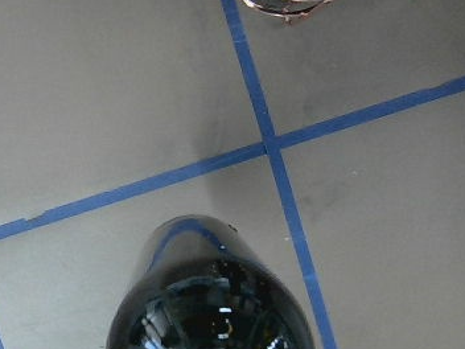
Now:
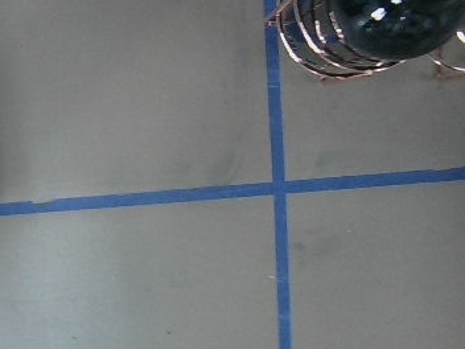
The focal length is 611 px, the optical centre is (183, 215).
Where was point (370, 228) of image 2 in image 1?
[376, 164]
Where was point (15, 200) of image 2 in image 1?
[6, 221]
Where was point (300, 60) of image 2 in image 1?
[259, 6]
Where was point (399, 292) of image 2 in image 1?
[422, 223]
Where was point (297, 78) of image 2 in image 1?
[263, 27]
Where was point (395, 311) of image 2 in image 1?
[422, 244]
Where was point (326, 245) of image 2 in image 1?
[335, 192]
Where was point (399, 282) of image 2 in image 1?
[420, 213]
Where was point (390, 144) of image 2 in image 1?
[376, 72]
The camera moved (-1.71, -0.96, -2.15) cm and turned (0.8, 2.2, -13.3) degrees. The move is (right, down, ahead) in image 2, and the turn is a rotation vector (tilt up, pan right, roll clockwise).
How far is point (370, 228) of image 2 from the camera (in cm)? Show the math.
In image 1: (376, 164)
Lens distortion: small
With the camera's turn undone = (376, 164) rotated by (-0.8, -2.2, 13.3) degrees = (356, 216)
Shift in x = 356 − 370 = -14 px
Pixels from centre = 356 − 183 = 173 px
Depth = (focal length × move right − pixels from centre × move ahead) / shift = (611 × (-1.71) − 173 × (-2.15)) / (-14) = (-1044.81 − (-371.95)) / (-14) = -672.86 / (-14) = 48.1 cm
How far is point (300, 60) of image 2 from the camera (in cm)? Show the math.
In image 1: (259, 6)
Lens distortion: small
With the camera's turn undone = (259, 6) rotated by (-0.8, -2.2, 13.3) degrees = (280, 37)
Shift in y = 37 − 60 = -23 px
Pixels from centre = 37 − 215 = -178 px
Depth = (focal length × move down − pixels from centre × move ahead) / shift = (611 × (-0.96) − (-178) × (-2.15)) / (-23) = (-586.56 − 382.7) / (-23) = -969.26 / (-23) = 42.1 cm
